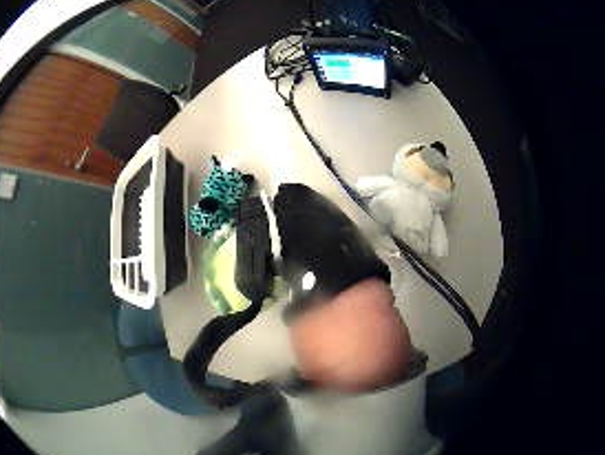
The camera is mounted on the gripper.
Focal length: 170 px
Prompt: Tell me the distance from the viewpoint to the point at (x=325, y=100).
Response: About 0.268 meters.

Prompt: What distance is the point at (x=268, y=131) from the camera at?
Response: About 0.292 meters.

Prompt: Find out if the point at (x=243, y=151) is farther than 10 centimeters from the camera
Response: Yes.

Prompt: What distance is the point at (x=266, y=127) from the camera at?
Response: About 0.294 meters.

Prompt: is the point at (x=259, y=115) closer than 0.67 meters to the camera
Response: Yes.

